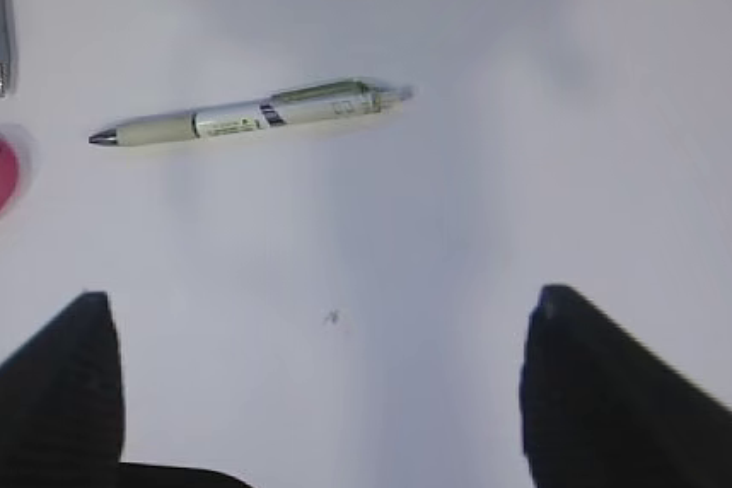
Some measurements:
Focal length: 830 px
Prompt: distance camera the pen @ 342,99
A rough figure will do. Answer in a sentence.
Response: I'd estimate 36 cm.

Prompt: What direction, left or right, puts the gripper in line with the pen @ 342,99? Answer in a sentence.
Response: It's right for the pen @ 342,99.

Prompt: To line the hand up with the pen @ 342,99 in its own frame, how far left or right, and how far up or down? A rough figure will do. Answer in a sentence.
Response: The gripper should go 2 cm to the right and 6 cm down.

